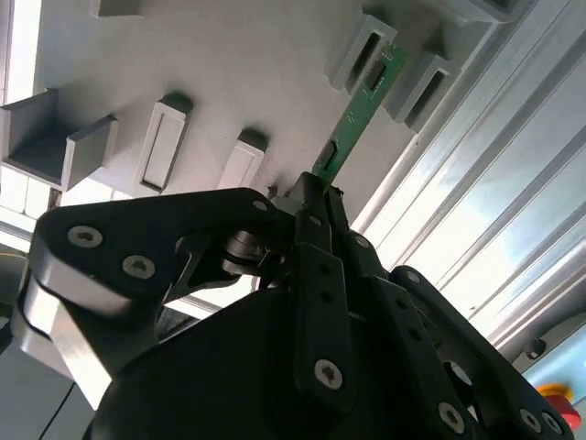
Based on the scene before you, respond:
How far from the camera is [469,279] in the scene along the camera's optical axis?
26.9 centimetres

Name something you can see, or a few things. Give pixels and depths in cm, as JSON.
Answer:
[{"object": "holder block", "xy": [352, 55], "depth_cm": 16.7}]

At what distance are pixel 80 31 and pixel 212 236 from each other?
0.16 meters

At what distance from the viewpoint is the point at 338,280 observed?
0.306 feet

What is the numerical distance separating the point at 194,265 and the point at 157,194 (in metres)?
0.15

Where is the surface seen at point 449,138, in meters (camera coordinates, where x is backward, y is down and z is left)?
(-0.215, -0.047, -0.094)

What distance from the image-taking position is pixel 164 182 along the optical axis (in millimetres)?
223

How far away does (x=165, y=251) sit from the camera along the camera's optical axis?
0.08m

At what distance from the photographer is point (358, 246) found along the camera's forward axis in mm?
128

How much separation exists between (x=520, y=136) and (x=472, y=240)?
76 mm

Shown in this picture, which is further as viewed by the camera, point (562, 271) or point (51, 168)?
point (562, 271)

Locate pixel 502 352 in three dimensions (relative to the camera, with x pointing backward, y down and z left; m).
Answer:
(-0.305, 0.115, -0.179)

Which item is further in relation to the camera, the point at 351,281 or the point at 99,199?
the point at 99,199

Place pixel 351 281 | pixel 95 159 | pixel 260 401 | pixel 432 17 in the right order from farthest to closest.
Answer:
pixel 95 159
pixel 432 17
pixel 351 281
pixel 260 401

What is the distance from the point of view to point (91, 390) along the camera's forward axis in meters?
0.07

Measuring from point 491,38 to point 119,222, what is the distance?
20.0 centimetres

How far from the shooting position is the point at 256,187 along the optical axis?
0.749 feet

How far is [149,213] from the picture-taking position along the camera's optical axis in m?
0.09
